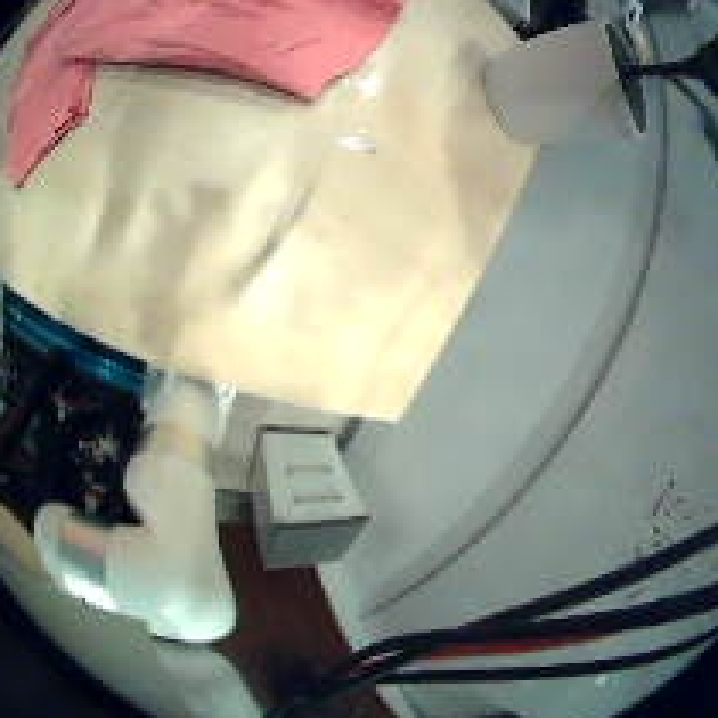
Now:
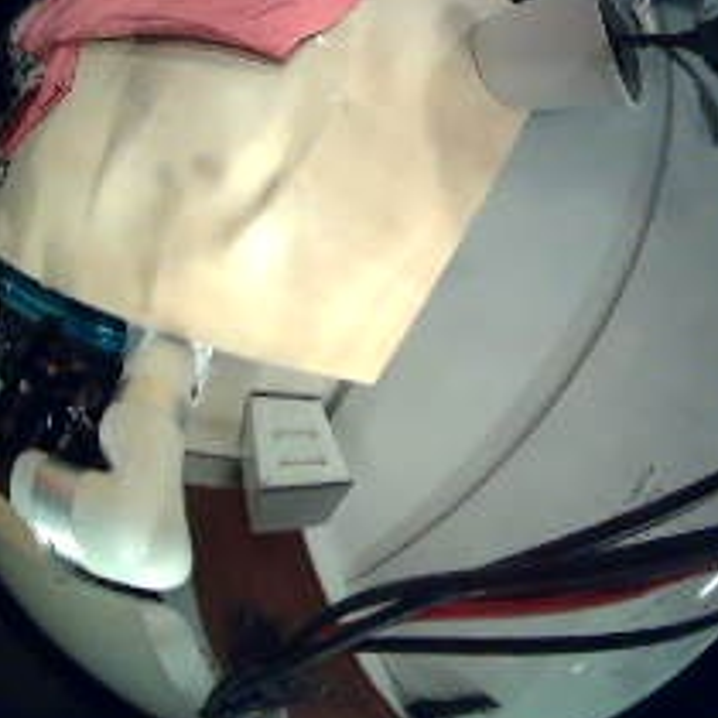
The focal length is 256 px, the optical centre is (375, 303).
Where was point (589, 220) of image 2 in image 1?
[597, 242]
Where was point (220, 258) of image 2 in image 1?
[243, 299]
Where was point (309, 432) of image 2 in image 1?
[323, 467]
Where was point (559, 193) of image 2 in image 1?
[565, 217]
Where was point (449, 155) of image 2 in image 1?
[466, 191]
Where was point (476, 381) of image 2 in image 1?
[494, 410]
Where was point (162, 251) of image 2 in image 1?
[182, 292]
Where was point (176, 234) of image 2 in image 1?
[197, 275]
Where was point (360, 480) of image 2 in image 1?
[377, 513]
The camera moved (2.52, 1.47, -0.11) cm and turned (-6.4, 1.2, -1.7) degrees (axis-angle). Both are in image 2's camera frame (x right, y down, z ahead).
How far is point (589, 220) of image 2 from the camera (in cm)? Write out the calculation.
In image 1: (597, 242)
Lens distortion: too large to triangulate
Depth ≈ 59.4 cm
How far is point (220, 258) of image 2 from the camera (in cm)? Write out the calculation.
In image 1: (243, 299)
Lens distortion: too large to triangulate
Depth ≈ 27.6 cm
